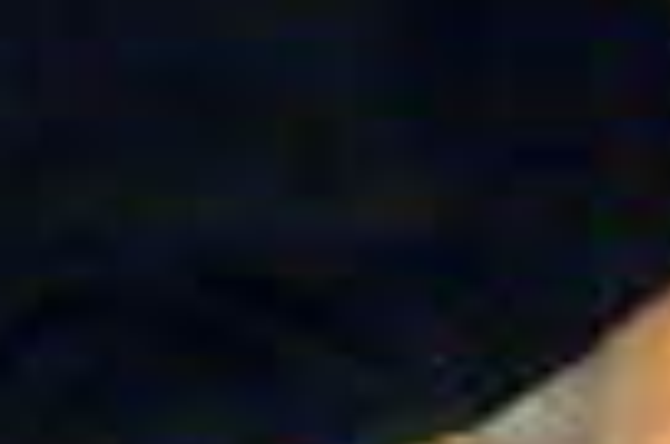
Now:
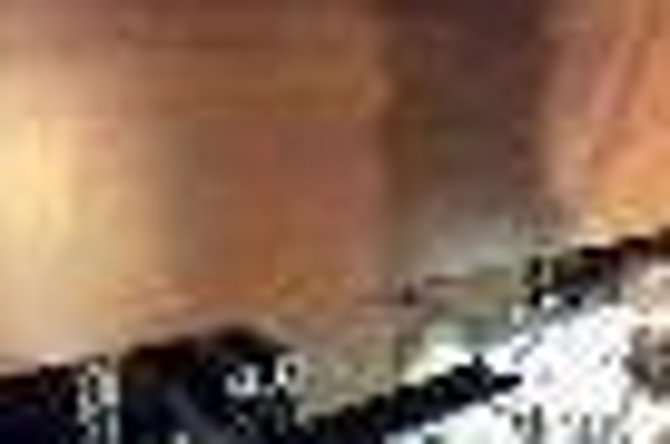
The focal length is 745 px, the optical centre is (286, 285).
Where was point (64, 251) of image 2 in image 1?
out of view
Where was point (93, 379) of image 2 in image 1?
out of view
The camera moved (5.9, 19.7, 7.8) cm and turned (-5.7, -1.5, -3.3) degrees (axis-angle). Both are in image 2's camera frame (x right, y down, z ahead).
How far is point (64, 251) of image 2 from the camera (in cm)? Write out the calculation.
Same point in image 1: out of view, so can't triangulate
Depth: about 23.4 cm
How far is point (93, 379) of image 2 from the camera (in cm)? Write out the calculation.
Same point in image 1: out of view, so can't triangulate
Depth: about 70.4 cm
